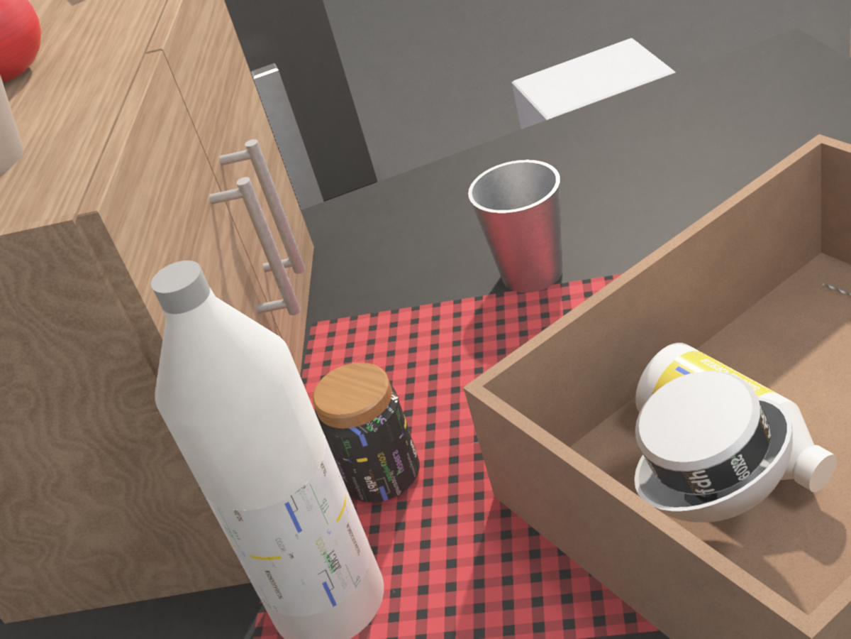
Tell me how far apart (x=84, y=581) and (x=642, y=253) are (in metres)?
0.587

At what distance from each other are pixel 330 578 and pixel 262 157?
355 millimetres

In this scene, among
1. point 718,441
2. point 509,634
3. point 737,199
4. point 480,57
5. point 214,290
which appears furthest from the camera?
point 480,57

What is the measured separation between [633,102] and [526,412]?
585mm

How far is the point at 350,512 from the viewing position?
2.442 feet

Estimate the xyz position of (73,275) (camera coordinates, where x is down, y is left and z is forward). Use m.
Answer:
(-0.026, 0.214, 0.649)

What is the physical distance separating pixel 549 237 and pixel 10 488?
1.684 feet

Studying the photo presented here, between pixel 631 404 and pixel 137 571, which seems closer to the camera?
pixel 137 571

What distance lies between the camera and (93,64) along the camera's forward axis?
0.807 meters

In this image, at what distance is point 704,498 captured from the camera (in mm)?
716

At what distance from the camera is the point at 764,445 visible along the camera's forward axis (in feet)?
2.301

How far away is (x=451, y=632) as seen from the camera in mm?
760

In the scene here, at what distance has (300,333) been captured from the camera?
3.434 feet

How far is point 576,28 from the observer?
3.352 m

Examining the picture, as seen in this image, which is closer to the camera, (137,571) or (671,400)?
(671,400)

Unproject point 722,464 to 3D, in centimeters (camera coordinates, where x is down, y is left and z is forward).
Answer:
(9.3, -19.1, 68.6)

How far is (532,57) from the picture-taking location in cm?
326.7

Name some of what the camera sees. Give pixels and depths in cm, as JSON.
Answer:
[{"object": "cup", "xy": [522, 230], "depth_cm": 97.8}, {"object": "jar", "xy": [366, 432], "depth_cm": 81.6}]
